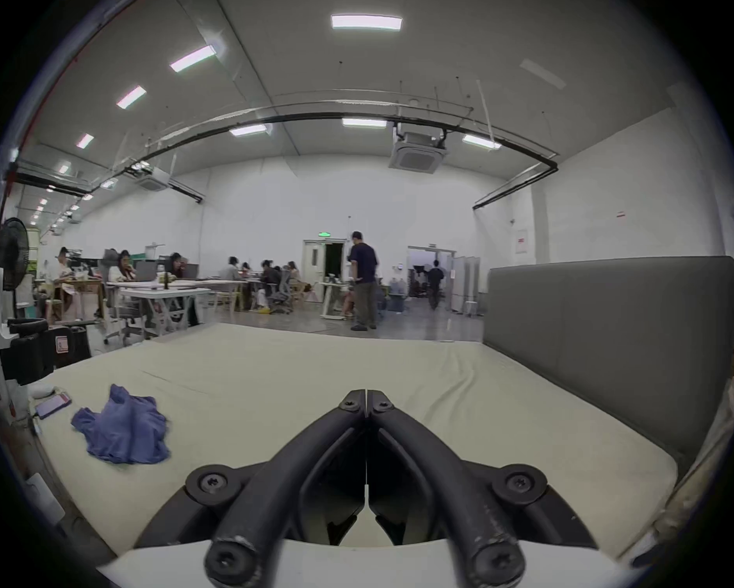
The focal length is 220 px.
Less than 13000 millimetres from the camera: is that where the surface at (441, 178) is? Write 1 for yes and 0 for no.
1

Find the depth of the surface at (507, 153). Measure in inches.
approximately 209.4 inches

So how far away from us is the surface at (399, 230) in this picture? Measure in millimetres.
approximately 7213 millimetres

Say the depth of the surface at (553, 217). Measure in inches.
approximately 223.5 inches

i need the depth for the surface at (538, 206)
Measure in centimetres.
approximately 591.5 centimetres

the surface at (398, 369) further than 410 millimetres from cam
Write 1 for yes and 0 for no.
1

